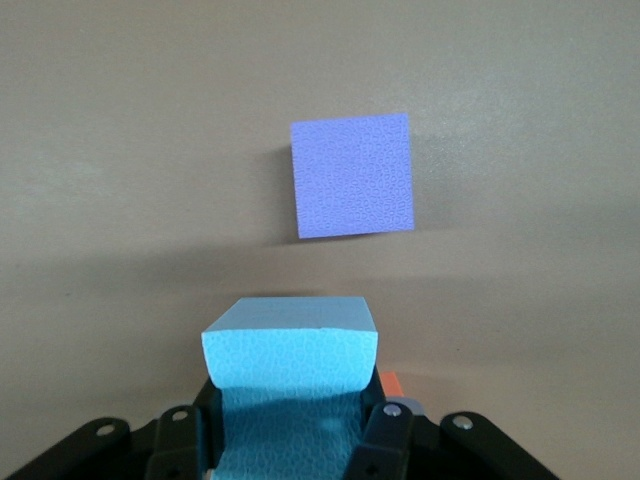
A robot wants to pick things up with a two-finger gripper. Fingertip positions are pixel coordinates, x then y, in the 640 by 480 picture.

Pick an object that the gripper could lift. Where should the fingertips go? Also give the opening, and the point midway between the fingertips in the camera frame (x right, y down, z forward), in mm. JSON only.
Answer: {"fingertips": [[278, 186], [419, 175]], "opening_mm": 79, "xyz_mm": [15, -34, 217]}

